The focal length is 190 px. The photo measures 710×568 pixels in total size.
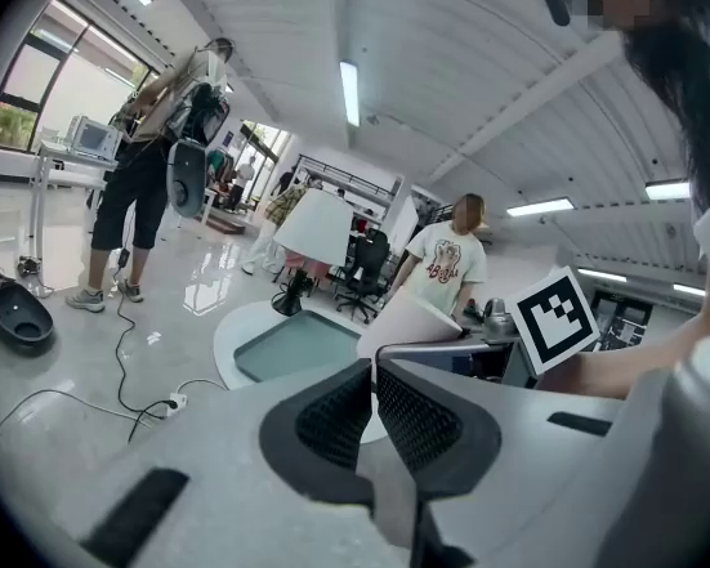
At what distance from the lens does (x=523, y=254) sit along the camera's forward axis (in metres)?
3.797

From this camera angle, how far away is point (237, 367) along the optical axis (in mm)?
305

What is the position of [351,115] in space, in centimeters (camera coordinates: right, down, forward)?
(-10.1, -228.6, 210.3)

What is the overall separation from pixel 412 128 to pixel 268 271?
9.733 feet

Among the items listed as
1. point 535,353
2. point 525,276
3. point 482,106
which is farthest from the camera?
point 525,276

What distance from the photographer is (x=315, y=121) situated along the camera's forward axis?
3.138m

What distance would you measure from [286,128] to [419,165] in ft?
9.911

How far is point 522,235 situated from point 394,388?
17.827 ft

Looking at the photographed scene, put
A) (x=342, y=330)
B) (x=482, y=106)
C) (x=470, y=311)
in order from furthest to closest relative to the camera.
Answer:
(x=470, y=311)
(x=482, y=106)
(x=342, y=330)

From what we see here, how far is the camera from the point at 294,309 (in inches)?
22.96

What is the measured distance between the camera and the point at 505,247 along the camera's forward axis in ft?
14.195

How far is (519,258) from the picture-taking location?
153.51 inches

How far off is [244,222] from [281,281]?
2514mm

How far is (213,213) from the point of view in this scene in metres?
3.574

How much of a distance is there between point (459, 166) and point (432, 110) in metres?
1.234

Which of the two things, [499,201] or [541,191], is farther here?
[499,201]

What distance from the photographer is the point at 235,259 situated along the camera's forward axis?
100.63 inches

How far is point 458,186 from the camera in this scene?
329.6cm

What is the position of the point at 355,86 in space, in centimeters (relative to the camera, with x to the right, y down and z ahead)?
(-5.2, -213.3, 152.0)

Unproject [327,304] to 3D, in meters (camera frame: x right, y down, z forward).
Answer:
(-0.353, 0.270, 2.543)

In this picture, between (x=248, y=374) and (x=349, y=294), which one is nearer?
(x=248, y=374)

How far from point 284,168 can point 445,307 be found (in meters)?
5.040

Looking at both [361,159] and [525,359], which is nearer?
[525,359]
